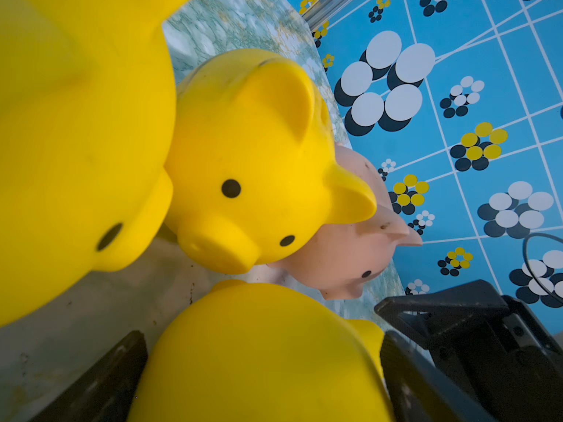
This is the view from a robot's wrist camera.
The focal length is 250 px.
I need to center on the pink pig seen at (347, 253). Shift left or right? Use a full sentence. The pink pig seen at (347, 253) is positioned to the gripper's right.
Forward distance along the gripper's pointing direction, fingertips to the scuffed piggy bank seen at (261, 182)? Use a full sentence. The fingertips would come level with the scuffed piggy bank seen at (261, 182) after a forward move of 31 mm.
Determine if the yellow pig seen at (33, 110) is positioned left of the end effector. Yes
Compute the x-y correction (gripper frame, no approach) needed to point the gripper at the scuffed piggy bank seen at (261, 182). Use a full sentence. The in-plane displacement from the gripper axis to the scuffed piggy bank seen at (261, 182) amounts to 2 mm right and 51 mm up.
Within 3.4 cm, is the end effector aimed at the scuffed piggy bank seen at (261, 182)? No
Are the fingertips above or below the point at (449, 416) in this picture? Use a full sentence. The fingertips appear above the point at (449, 416) in the picture.
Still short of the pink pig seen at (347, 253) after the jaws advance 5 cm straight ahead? Yes
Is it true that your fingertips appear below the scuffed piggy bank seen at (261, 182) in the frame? Yes.
